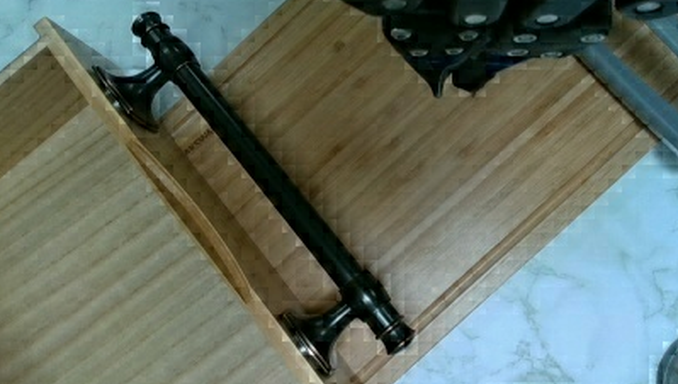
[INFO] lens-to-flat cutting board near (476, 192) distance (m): 0.422
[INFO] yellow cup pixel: Can't see any yellow cup
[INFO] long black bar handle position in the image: (272, 187)
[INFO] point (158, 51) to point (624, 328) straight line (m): 0.417
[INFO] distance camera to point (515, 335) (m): 0.413
